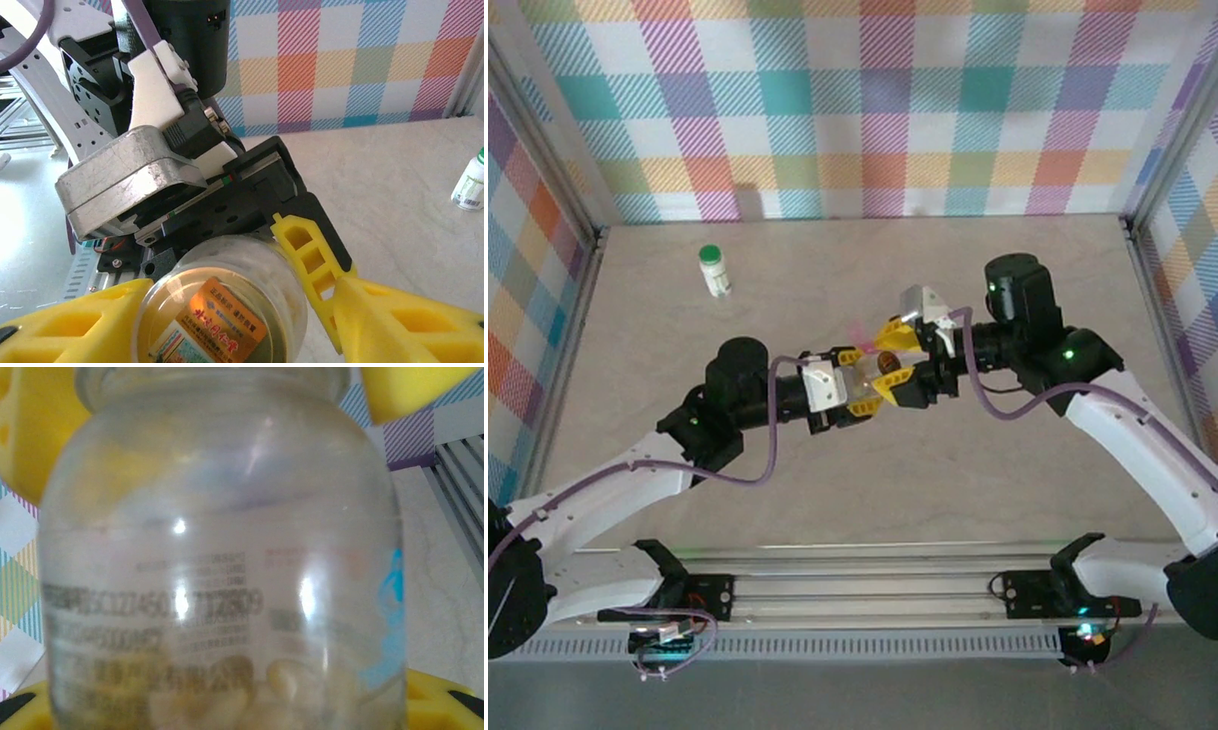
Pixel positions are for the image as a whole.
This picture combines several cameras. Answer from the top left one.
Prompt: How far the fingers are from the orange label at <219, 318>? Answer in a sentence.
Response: Right now, the orange label at <219, 318> is 23 millimetres from the gripper tips.

